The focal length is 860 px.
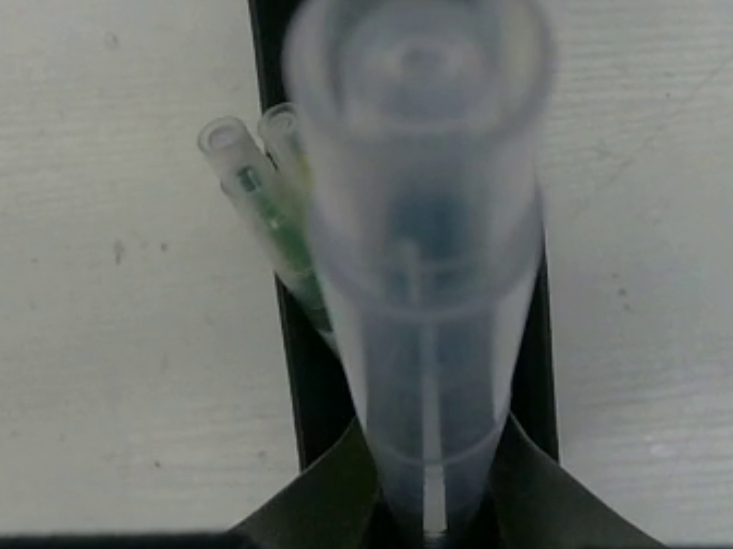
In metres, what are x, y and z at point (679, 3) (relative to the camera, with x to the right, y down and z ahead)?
(0.093, -0.081, 0.246)

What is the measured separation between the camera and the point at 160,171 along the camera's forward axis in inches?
10.72

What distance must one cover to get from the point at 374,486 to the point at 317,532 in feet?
0.051

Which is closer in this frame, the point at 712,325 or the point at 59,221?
the point at 712,325

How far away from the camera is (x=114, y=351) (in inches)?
10.96

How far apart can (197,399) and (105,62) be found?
0.356ft

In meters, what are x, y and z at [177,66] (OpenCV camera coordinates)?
(-0.057, -0.064, 0.269)

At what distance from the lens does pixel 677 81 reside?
0.814 ft

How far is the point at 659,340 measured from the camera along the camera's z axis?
254 mm

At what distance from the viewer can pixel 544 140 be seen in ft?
0.833

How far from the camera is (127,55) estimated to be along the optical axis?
0.890ft

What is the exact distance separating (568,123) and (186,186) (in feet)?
0.389

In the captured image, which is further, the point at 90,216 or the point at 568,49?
the point at 90,216

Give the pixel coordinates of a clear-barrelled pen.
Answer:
(419, 238)

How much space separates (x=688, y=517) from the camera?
256 mm

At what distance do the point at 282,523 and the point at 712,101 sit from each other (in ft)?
0.690

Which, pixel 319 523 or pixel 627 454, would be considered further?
pixel 627 454

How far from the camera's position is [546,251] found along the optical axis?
0.257 m
